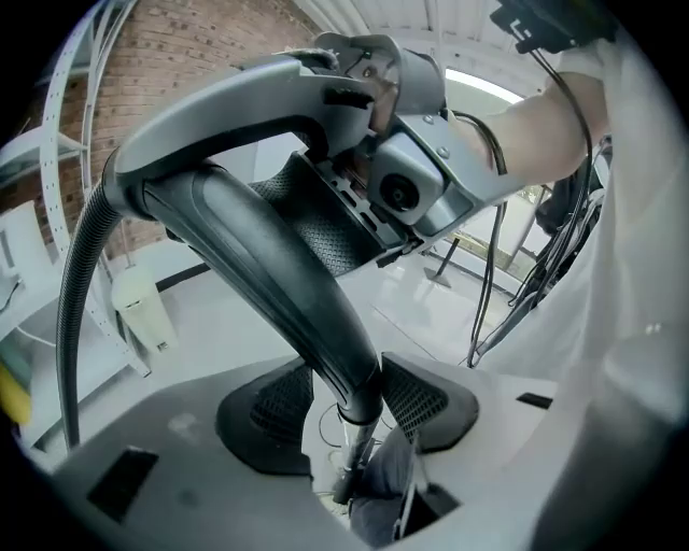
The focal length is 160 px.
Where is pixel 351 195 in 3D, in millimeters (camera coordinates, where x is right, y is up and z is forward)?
(2, 55, 108)

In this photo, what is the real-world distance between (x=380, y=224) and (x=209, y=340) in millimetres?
1050

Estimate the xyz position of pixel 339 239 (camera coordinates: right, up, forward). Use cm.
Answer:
(-0.6, 2.3, 10.9)

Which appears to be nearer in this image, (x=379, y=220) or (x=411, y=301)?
(x=379, y=220)

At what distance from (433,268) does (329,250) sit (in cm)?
296.7

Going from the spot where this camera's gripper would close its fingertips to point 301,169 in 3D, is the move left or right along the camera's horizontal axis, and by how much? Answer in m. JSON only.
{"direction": "left", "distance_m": 0.043}

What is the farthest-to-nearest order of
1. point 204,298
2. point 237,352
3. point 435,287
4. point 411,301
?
1. point 435,287
2. point 411,301
3. point 204,298
4. point 237,352

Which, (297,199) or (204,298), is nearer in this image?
(297,199)

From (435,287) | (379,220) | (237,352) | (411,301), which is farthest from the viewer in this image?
(435,287)

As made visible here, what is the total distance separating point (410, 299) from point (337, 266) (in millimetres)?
1687

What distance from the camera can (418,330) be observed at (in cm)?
126.2

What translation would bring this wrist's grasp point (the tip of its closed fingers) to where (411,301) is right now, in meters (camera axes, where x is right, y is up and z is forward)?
(0.651, -0.241, 1.501)

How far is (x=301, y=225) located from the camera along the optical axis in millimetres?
110

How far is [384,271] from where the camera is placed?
6.581 ft

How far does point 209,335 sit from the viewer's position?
71.6 cm

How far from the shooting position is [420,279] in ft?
7.021

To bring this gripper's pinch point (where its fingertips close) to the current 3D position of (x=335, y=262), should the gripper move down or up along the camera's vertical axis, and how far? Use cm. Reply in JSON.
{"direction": "up", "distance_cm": 6.1}

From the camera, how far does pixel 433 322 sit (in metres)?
1.408

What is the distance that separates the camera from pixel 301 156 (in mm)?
107

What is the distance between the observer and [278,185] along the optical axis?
0.363ft

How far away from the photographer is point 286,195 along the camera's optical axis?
0.110 m

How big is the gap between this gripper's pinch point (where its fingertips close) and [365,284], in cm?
153.4

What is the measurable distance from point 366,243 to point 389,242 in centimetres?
1.5

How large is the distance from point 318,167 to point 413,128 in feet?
0.231

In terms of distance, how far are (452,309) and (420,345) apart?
0.901m

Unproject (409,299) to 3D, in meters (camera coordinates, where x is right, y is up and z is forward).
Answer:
(0.642, -0.274, 1.629)

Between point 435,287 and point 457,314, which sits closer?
point 457,314
